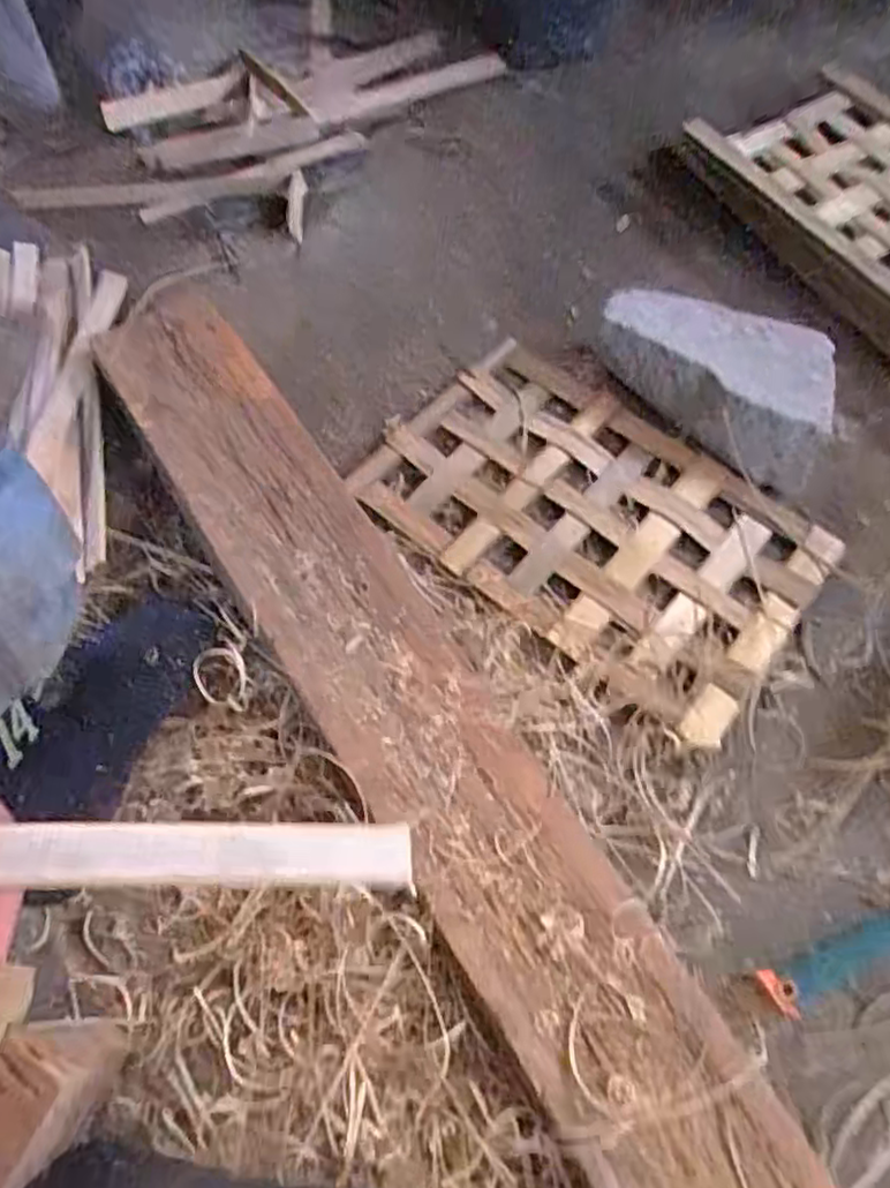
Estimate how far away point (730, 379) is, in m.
0.657
